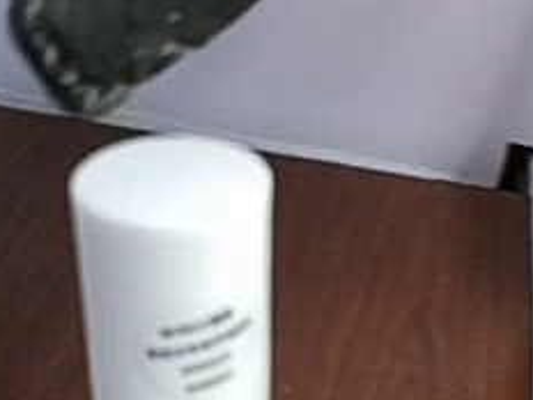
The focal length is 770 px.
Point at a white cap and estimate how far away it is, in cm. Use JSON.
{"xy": [173, 212], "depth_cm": 5.8}
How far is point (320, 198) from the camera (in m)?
0.664
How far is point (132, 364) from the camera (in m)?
0.061
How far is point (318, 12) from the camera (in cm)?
69.4
